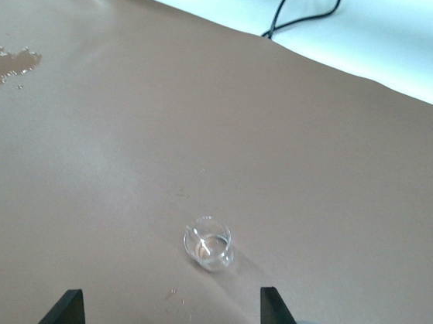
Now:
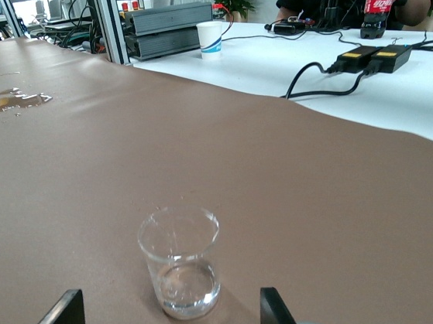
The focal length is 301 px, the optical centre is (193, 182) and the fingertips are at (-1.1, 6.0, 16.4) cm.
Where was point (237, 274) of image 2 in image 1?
[242, 237]
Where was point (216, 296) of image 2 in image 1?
[232, 255]
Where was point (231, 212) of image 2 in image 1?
[232, 187]
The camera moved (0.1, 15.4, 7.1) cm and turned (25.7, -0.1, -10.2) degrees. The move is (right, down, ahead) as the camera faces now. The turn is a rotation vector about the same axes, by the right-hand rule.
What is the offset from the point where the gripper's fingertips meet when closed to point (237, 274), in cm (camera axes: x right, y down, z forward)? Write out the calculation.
In image 1: (242, 237)
Lens distortion: small
With the camera's turn undone = (242, 237) rotated by (-25.7, 0.1, 10.2) degrees = (227, 411)
Disparity in y = 411 - 274 = 137 px
Pixels from centre = 411 - 182 = 229 px
Depth = (focal length * move down - pixels from centre * move ahead) / disparity = (301 * 15.4 - 229 * 7.1) / 137 = (4635.4 - 1625.9) / 137 = 3009.5 / 137 = 22.0 cm
Right of the camera = (x - centre x) * depth / focal length = (237 - 193) * 22.0 / 301 = 3.2 cm
Down from the camera = (y - centre y) * depth / focal length = (274 - 182) * 22.0 / 301 = 6.7 cm
From the fingertips = (right, down, depth) - fingertips = (3.2, 6.7, 22.0) - (-1.1, 6.0, 16.4) = (4.3, 0.7, 5.6) cm
Between the fingers? no
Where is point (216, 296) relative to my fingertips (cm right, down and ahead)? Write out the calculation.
In image 1: (232, 255)
Lens distortion: small
With the camera's turn undone = (232, 255) rotated by (-25.7, 0.1, 10.2) degrees = (211, 436)
Disparity in y = 436 - 296 = 140 px
Pixels from centre = 436 - 182 = 254 px
Depth = (focal length * move down - pixels from centre * move ahead) / disparity = (301 * 15.4 - 254 * 7.1) / 140 = (4635.4 - 1803.4) / 140 = 2832 / 140 = 20.2 cm
Right of the camera = (x - centre x) * depth / focal length = (216 - 193) * 20.2 / 301 = 1.5 cm
Down from the camera = (y - centre y) * depth / focal length = (296 - 182) * 20.2 / 301 = 7.7 cm
From the fingertips = (right, down, depth) - fingertips = (1.5, 7.7, 20.2) - (-1.1, 6.0, 16.4) = (2.6, 1.7, 3.8) cm
Between the fingers? no
